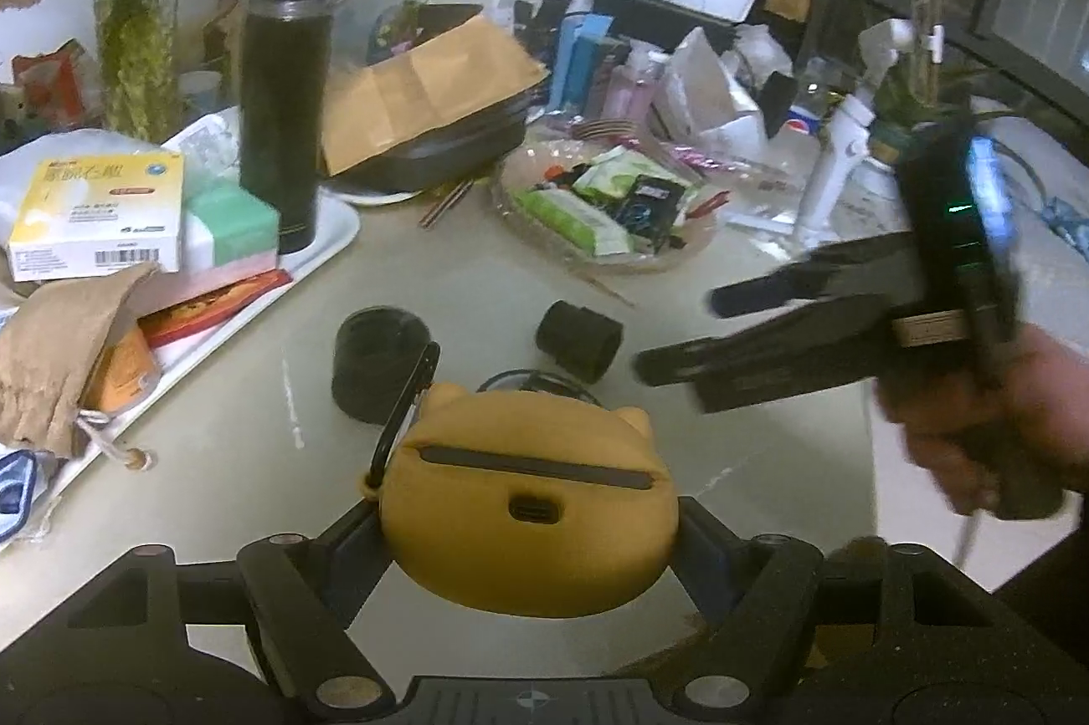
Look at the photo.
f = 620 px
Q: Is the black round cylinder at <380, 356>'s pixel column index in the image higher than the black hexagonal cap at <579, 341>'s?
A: no
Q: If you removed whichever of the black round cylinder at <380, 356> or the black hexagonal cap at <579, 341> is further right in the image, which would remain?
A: the black round cylinder
